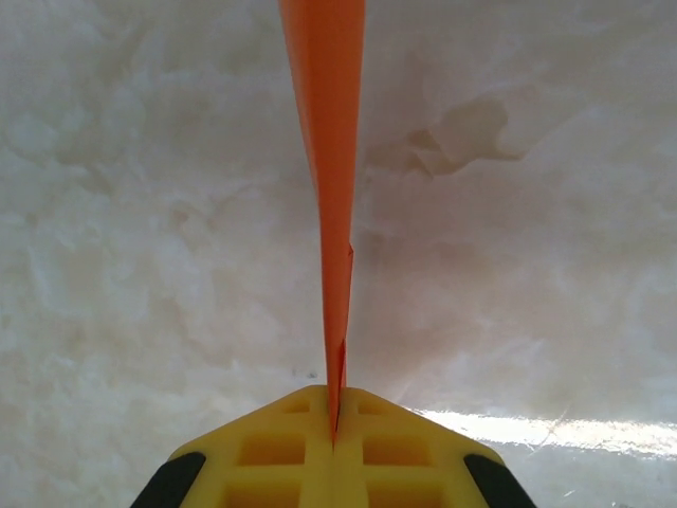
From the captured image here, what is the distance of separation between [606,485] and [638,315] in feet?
0.225

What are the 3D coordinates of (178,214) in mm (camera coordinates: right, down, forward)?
(-83, -24, 226)

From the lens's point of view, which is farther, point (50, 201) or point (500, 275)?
point (50, 201)

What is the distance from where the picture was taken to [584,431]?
163 mm

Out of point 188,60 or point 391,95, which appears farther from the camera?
point 188,60

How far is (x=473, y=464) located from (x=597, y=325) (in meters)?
0.127

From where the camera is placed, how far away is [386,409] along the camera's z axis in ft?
0.258

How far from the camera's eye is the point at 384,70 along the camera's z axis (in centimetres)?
17.9

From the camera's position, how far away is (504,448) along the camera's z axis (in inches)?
6.87

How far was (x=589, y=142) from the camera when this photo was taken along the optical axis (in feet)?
0.506

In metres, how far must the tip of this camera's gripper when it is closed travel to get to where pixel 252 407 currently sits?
0.139

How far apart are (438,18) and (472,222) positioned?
0.279 feet

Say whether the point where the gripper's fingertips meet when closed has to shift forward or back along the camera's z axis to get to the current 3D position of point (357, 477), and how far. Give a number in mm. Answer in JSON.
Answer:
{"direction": "back", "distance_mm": 35}

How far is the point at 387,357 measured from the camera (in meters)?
0.190

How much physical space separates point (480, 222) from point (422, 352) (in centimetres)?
6.2

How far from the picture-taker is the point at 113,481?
0.859 ft

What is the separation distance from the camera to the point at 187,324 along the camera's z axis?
230 mm

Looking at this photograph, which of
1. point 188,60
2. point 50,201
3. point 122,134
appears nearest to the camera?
point 188,60

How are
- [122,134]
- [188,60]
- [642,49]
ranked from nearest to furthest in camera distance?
[642,49] < [188,60] < [122,134]

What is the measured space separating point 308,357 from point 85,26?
228mm

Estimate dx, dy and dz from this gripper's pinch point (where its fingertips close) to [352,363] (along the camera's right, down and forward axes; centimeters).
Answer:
(0.9, 1.6, 10.2)

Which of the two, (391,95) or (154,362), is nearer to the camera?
(391,95)

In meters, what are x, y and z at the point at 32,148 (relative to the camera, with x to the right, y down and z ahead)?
(-0.192, -0.070, 0.264)

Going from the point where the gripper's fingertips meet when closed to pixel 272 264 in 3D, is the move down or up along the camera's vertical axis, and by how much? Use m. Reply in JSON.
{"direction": "up", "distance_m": 0.031}

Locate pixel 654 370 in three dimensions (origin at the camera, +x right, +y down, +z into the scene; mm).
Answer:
(120, 42, 153)

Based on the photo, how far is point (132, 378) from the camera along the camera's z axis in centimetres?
24.8

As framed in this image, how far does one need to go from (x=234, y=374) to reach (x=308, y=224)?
9.1 centimetres
